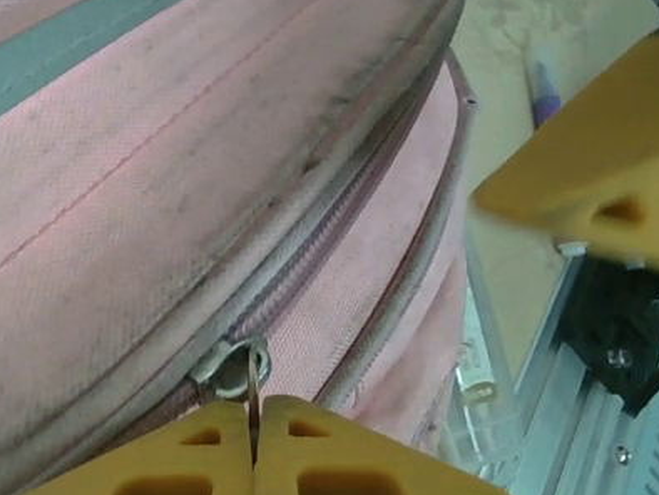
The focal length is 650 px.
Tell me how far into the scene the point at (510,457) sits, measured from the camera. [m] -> Approx. 0.323 m
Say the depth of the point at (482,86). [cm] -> Approx. 39.3 cm
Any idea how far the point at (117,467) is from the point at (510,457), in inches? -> Approx. 11.1 in
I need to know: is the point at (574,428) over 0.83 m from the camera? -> Nope
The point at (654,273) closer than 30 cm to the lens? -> Nope
